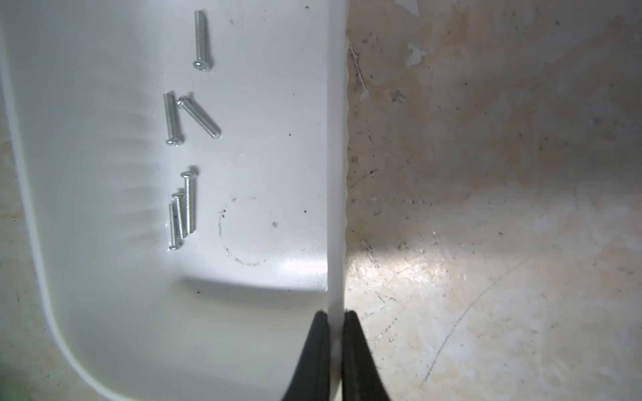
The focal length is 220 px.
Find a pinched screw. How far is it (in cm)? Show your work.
Position in the image: (186, 105)
Edge pixels: (179, 97), (220, 135)
Span in the image = √((220 - 179)² + (135 - 97)²) = 56 px
True span ≈ 3.9 cm
Distance from the camera = focal length · true span / span in the image = 220 · 3.9 / 56 = 15.3 cm
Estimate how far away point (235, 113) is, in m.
0.153
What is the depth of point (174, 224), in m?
0.171
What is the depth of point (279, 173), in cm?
15.4
